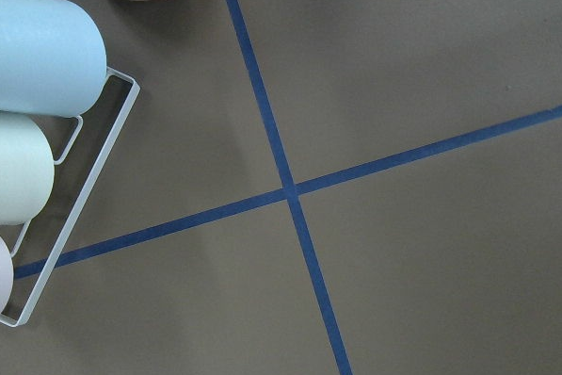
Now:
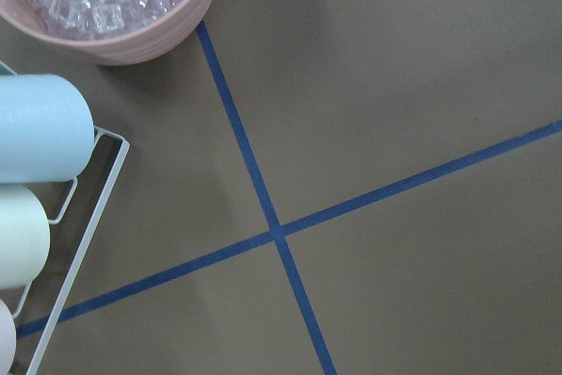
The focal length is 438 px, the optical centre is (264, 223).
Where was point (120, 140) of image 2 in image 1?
[130, 83]
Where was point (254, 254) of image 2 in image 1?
[264, 212]
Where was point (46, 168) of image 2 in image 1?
[53, 98]
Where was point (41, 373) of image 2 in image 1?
[36, 317]
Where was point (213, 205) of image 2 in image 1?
[224, 158]
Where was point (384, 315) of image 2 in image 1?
[393, 283]
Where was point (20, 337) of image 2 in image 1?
[15, 278]
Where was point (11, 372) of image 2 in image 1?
[4, 314]
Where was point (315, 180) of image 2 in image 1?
[333, 139]
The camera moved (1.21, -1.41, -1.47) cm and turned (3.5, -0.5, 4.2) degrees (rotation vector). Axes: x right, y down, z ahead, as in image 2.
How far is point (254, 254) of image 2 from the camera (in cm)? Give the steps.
Same point in image 1: (264, 212)
Lens distortion: small
Corrected for the turn = (264, 212) rotated by (-3.5, 0.5, -4.2) degrees = (268, 239)
Shift in y = 239 - 254 = -15 px
Pixels from centre = 239 - 223 = 16 px
Depth = (focal length * move down - pixels from centre * move ahead) / shift = (438 * (-1.41) - 16 * (-1.47)) / (-15) = (-617.58 - (-23.52)) / (-15) = -594.06 / (-15) = 39.6 cm
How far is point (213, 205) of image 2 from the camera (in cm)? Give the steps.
Same point in image 1: (224, 158)
Lens distortion: small
Corrected for the turn = (224, 158) rotated by (-3.5, 0.5, -4.2) degrees = (224, 188)
Shift in y = 188 - 205 = -17 px
Pixels from centre = 188 - 223 = -35 px
Depth = (focal length * move down - pixels from centre * move ahead) / shift = (438 * (-1.41) - (-35) * (-1.47)) / (-17) = (-617.58 - 51.45) / (-17) = -669.03 / (-17) = 39.4 cm
